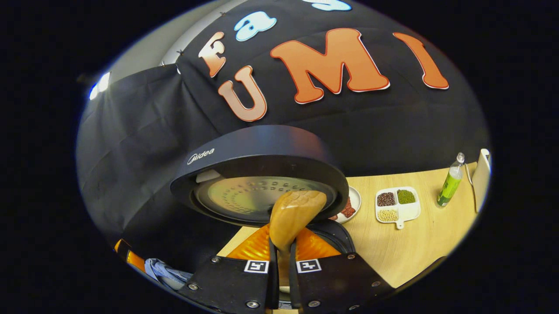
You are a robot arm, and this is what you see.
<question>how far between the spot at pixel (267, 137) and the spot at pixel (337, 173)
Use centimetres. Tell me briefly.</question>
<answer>I'd say 5.7cm.</answer>
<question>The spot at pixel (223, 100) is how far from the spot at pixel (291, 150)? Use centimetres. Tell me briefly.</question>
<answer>It's about 75.4cm.</answer>
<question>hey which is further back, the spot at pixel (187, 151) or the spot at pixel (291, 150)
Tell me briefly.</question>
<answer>Probably the spot at pixel (187, 151).</answer>
